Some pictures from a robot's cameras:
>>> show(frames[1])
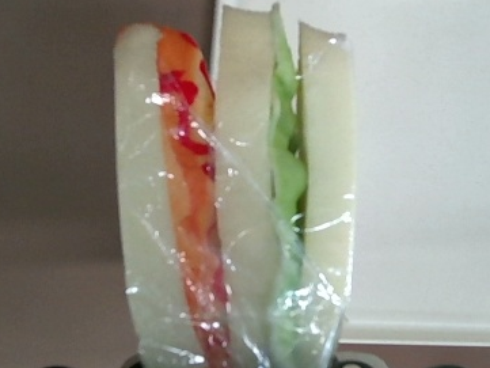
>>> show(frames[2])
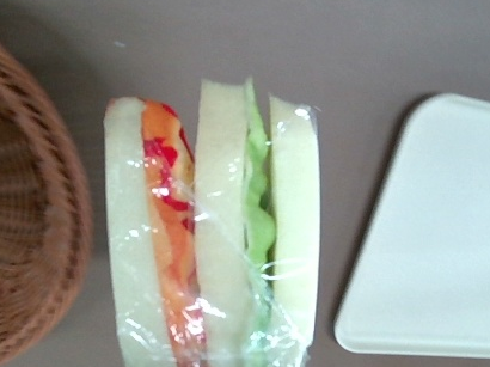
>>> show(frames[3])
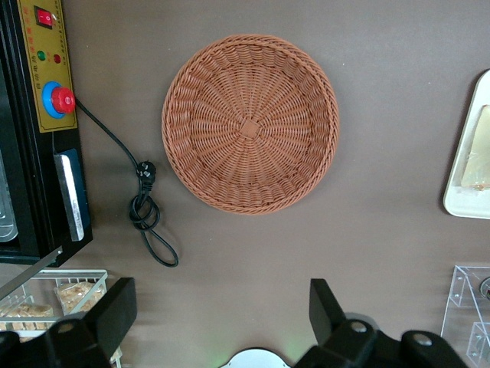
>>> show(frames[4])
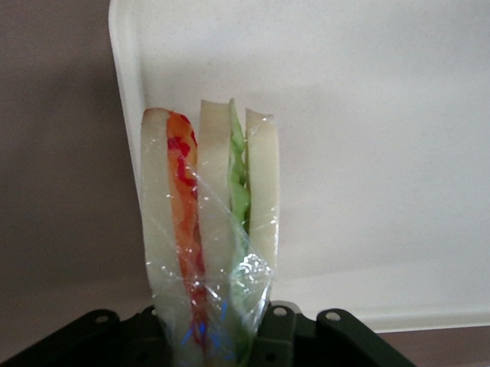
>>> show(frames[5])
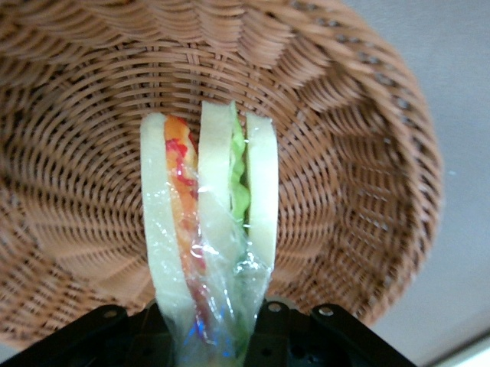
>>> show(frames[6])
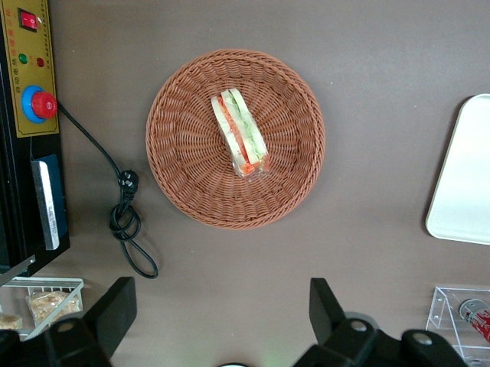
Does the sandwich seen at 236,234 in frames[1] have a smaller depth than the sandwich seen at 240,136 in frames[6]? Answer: Yes.
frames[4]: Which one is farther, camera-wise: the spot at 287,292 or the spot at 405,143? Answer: spot at 287,292
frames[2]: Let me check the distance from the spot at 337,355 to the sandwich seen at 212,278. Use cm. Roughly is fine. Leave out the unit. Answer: 41
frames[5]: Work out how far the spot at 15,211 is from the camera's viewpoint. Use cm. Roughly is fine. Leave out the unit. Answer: 19
